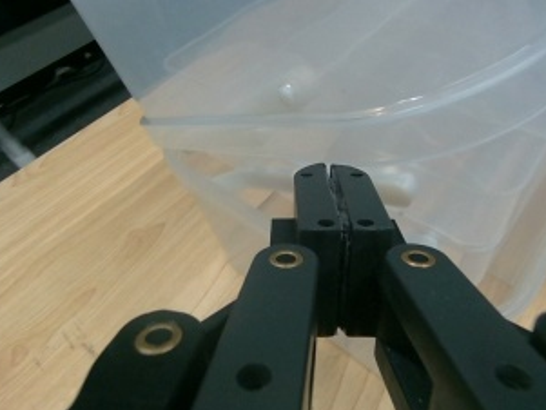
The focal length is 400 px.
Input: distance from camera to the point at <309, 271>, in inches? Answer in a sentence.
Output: Along the camera's viewing axis, the point at <309, 271> is 2.9 in out.
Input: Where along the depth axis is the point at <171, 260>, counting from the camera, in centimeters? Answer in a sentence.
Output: The point at <171, 260> lies at roughly 28.9 cm from the camera.
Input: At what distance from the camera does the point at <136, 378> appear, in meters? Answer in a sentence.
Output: Relative to the camera, the point at <136, 378> sits at a depth of 0.054 m.
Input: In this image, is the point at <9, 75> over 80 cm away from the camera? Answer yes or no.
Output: yes
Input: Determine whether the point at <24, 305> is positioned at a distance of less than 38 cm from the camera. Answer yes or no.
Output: yes
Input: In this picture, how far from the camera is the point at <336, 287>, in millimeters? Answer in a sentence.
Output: The depth of the point at <336, 287> is 88 mm.
